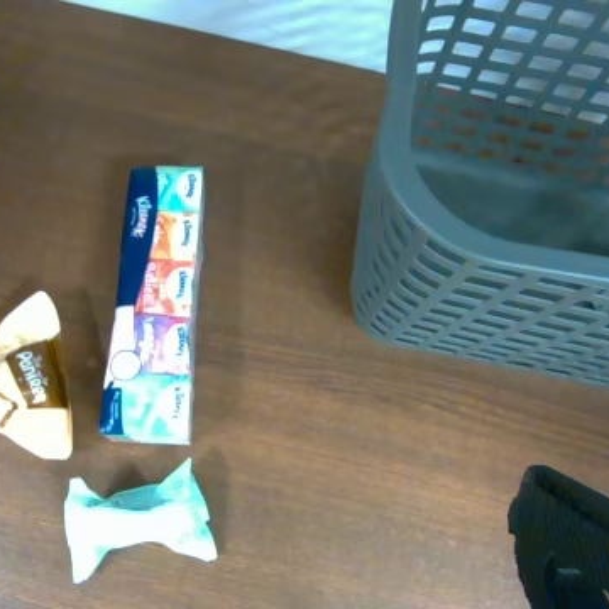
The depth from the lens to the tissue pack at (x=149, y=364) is 471 millimeters.
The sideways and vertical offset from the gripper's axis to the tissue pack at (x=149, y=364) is 86 millimeters left and 180 millimeters down.
